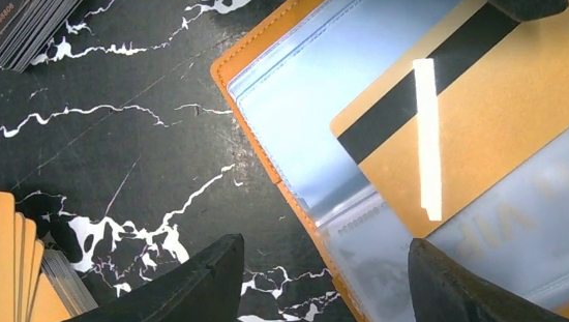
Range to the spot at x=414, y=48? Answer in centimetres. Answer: 15.4 cm from the camera.
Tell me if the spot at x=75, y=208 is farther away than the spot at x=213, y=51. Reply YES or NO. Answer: YES
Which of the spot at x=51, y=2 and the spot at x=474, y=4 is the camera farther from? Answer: I'd go with the spot at x=51, y=2.
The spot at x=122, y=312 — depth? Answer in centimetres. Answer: Looks like 8.5 cm.
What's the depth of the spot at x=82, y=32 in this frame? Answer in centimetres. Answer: I'd say 22.5 cm.
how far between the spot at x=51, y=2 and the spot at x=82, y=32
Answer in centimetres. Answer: I get 1.7 cm.
